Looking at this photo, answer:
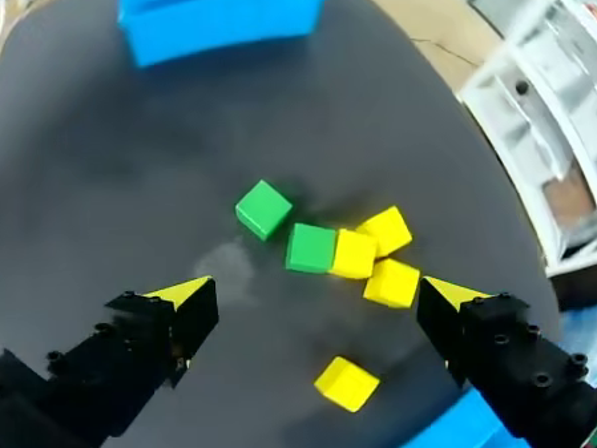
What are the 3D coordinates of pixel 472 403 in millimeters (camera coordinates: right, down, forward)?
(154, 180, 189)

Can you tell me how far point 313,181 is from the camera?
0.24 meters

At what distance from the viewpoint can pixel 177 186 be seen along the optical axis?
21.6 centimetres

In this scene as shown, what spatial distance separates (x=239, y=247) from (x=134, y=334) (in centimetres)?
15.3

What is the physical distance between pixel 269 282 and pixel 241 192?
0.245 ft

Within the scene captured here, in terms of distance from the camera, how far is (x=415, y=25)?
1.31 metres

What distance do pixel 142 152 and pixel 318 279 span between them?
18.5 centimetres

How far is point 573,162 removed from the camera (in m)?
0.73

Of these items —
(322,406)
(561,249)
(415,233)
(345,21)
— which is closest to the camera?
(322,406)

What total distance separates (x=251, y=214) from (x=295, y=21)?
9.02 inches

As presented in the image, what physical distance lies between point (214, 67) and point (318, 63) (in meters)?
0.11

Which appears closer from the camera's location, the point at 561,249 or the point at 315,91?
the point at 315,91

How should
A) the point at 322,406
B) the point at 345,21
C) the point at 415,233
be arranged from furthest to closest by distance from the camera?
the point at 345,21, the point at 415,233, the point at 322,406

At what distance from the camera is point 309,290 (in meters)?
0.21

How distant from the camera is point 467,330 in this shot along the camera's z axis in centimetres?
6.8

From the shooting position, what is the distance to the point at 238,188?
22.4 cm

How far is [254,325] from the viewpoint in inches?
7.86

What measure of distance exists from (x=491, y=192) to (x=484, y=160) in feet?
0.14

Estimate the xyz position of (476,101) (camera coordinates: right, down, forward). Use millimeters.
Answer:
(816, -549, 1018)

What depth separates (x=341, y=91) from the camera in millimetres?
265

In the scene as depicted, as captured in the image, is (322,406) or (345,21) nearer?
(322,406)

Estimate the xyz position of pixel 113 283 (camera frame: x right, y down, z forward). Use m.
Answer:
(-0.149, 0.053, 0.188)
